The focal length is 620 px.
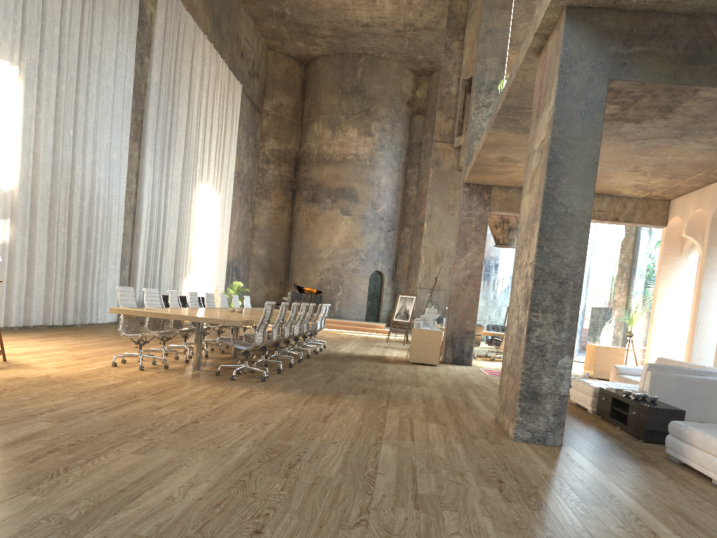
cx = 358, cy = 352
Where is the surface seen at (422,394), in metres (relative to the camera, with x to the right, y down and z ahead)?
(0.85, 0.55, 8.17)

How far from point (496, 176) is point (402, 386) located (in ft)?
18.3

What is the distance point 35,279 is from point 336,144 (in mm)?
17620

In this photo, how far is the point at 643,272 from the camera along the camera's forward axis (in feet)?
85.5

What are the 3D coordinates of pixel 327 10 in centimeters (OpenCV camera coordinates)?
(-114, -1244, 2243)

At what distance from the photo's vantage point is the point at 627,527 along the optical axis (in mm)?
3493

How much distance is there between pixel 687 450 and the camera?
5169mm

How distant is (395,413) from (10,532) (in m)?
4.28

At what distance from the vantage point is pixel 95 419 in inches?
191

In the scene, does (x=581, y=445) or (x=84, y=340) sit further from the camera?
(x=84, y=340)

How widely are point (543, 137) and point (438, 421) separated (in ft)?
9.50

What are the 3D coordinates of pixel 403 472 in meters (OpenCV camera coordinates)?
(0.31, 0.82, 4.19)

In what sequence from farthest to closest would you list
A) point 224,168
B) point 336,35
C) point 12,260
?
point 336,35
point 224,168
point 12,260

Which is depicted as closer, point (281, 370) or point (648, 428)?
point (648, 428)

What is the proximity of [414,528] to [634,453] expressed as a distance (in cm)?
334

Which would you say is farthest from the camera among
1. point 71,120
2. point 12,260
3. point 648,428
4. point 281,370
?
point 71,120

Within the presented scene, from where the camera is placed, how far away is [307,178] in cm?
2728

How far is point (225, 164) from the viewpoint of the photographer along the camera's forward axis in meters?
21.9

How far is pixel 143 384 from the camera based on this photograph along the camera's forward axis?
672 cm

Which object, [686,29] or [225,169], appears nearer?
[686,29]

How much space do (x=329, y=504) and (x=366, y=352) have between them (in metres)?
10.8

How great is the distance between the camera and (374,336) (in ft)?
71.0

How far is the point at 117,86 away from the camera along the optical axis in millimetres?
13719
